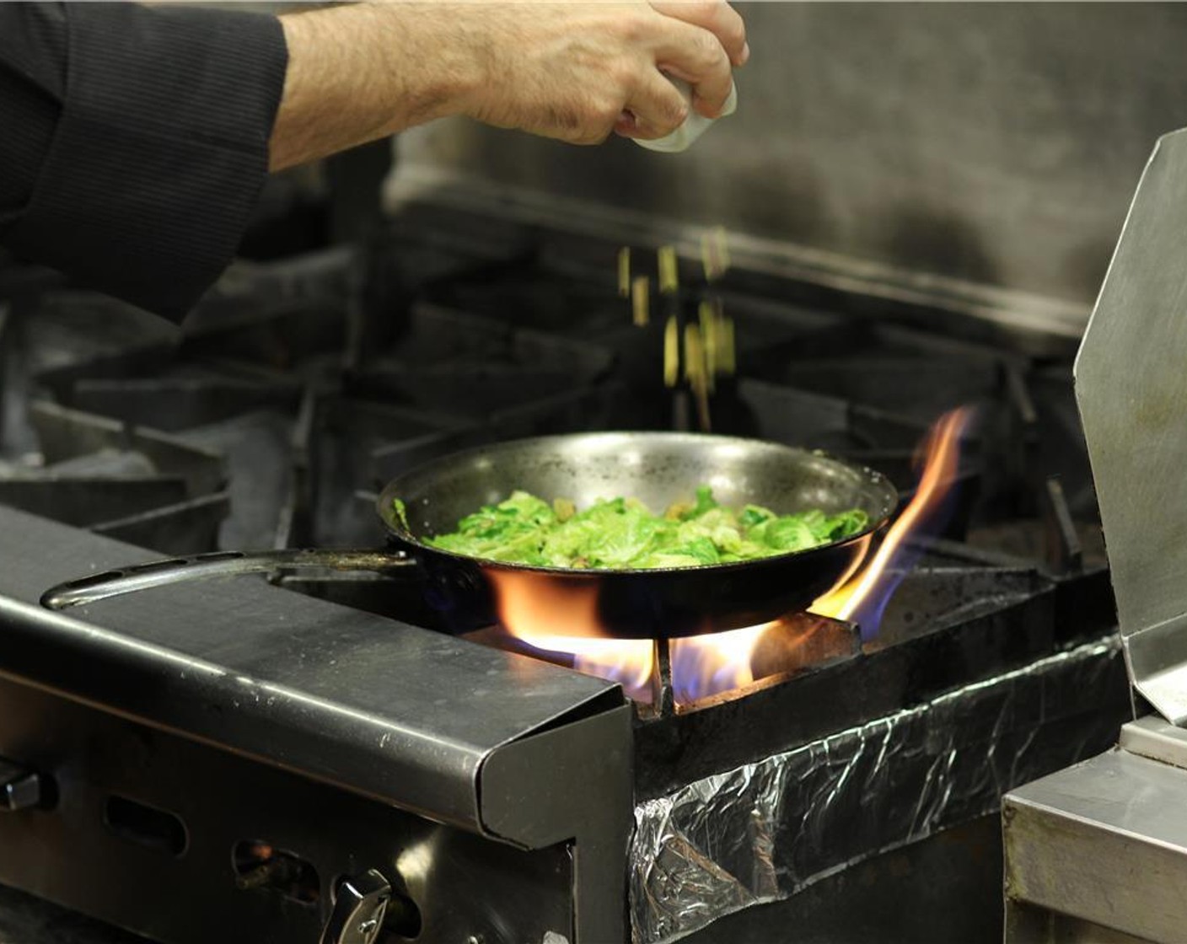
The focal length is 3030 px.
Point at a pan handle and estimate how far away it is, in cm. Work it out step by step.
Position in the image: (216, 569)
Endpoints: (41, 594), (416, 558)
Size in pixels = sqrt((416 - 41)**2 + (594 - 558)**2) = 377 px
Real size ~ 17.7 cm
Distance = focal length * real size / size in pixels = 3030 * 17.7 / 377 = 142.3 cm
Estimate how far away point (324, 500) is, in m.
1.933
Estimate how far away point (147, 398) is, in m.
2.069
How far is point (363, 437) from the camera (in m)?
1.992
